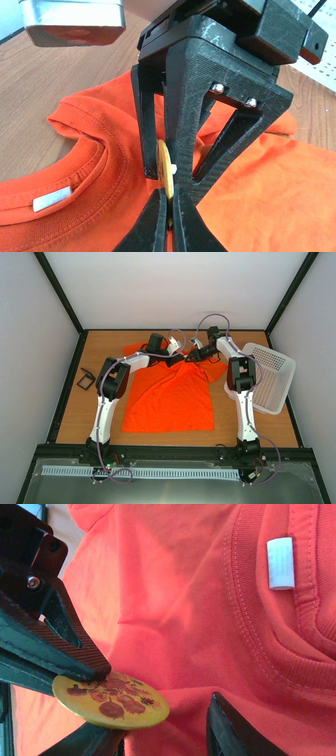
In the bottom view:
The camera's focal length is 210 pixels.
The span of the white collar label at pixel <281, 563> along its longest direction is 27 mm.
The actual distance between the white collar label at pixel <281, 563> and the clothing at pixel <178, 598> is close to 71 mm.
